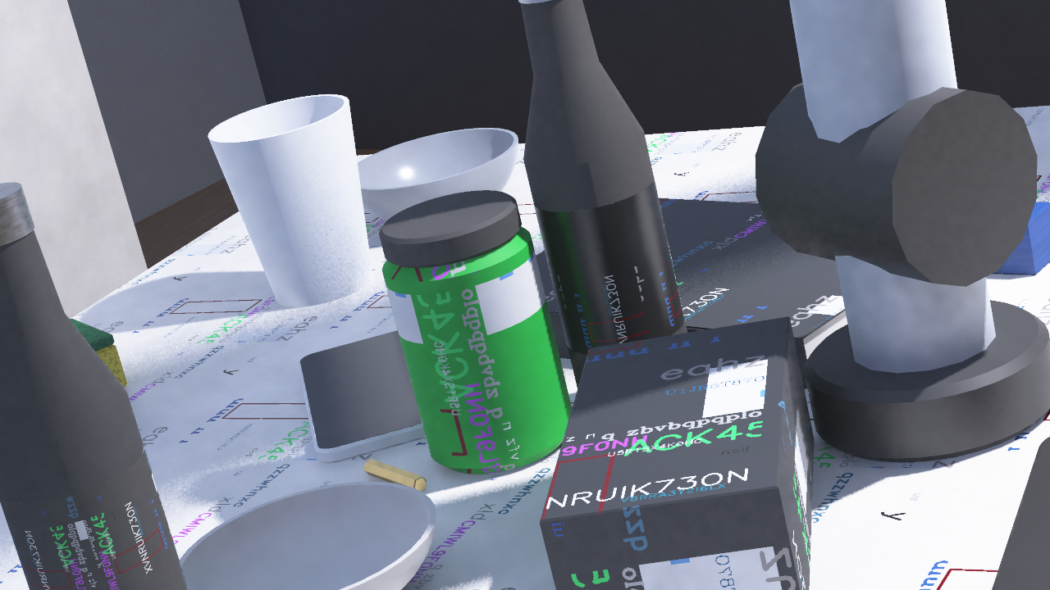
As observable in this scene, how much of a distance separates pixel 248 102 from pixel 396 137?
422 mm

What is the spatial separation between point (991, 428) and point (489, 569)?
0.752 feet

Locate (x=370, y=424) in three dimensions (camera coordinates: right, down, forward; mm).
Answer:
(-80, 68, 1144)

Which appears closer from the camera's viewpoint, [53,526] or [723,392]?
[53,526]

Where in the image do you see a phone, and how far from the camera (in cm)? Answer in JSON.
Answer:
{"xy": [359, 398], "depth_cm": 118.3}

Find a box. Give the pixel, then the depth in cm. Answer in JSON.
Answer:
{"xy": [686, 466], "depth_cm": 87.3}

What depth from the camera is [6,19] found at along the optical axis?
1.73 meters

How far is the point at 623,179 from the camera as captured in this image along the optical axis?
3.432 ft

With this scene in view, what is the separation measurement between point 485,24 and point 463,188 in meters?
3.46

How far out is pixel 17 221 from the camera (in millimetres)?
835

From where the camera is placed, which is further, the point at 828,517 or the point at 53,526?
the point at 828,517

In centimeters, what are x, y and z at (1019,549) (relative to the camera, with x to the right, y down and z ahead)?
(19.2, 9.9, 85.6)

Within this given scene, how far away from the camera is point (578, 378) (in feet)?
3.59

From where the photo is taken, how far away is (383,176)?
1527 millimetres

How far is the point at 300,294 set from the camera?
137.6 centimetres

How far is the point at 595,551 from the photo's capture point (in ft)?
2.81

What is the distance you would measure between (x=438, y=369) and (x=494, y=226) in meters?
0.07

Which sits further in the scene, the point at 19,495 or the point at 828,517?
the point at 828,517

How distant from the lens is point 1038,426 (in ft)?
3.22
